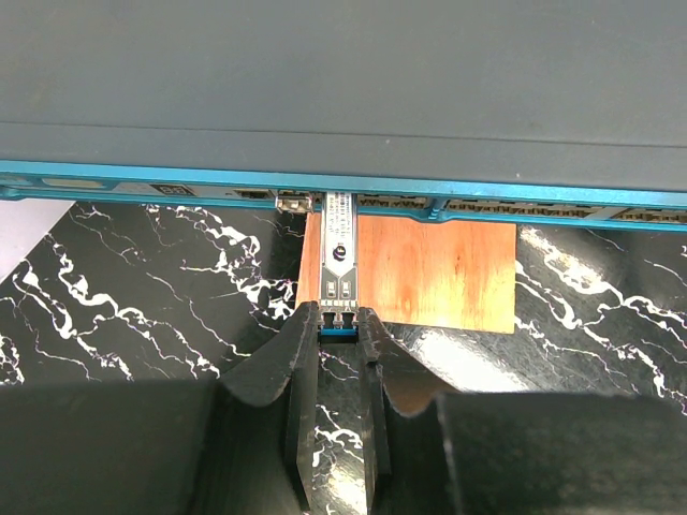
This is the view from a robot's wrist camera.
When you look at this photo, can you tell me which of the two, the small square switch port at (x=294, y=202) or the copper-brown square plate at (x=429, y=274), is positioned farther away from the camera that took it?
the copper-brown square plate

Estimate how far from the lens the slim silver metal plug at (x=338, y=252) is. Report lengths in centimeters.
about 14.0 cm

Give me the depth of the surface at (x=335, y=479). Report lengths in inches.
about 15.9 in

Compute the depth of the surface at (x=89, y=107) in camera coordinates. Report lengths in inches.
about 6.3 in

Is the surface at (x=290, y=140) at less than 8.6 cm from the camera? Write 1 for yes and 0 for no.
0

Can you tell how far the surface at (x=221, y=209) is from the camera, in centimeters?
about 47.5 cm

